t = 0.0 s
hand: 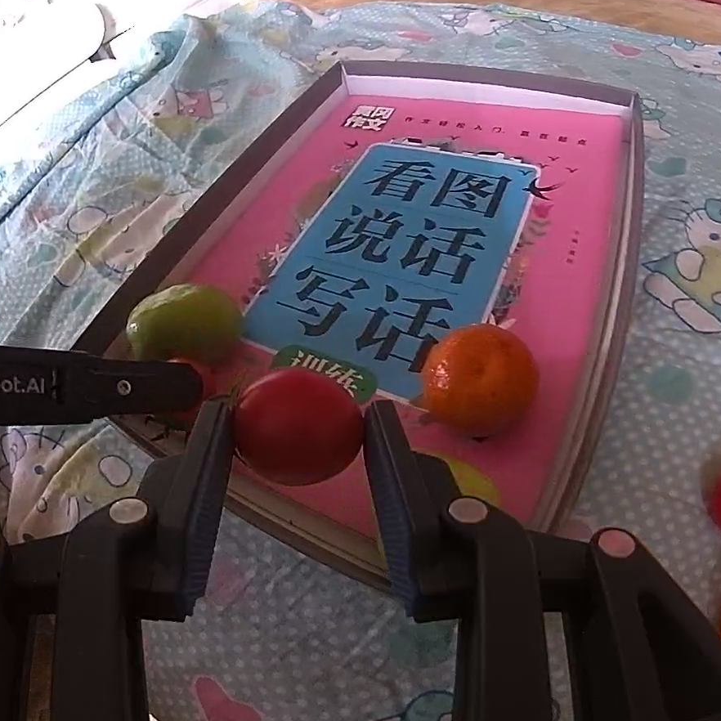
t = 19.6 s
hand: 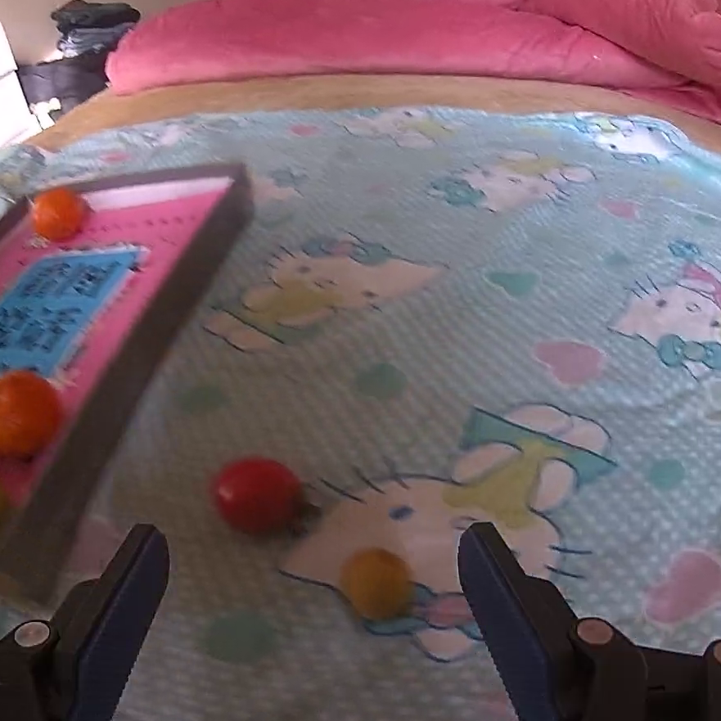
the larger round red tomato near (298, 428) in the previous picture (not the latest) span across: 0.03 metres
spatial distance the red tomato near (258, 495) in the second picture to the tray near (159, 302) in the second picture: 0.12 metres
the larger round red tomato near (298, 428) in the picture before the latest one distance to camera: 0.11 metres
